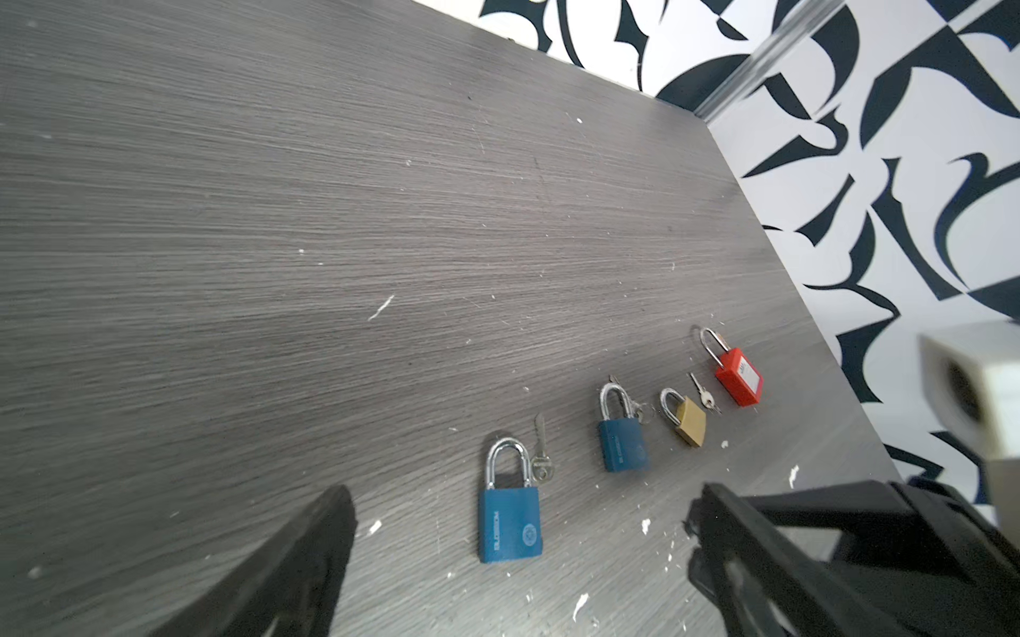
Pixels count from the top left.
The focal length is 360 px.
Operator: Determine whether the blue padlock at (508, 507) is narrower than 0.92 inches. Answer yes or no.
Robot: no
Operator: How far is the blue padlock at (508, 507) from me, looking through this camera?
Robot: 8.2 inches
Operator: What's nearer the camera in this picture, the small key at (540, 461) or the red padlock at (738, 375)?
Robot: the small key
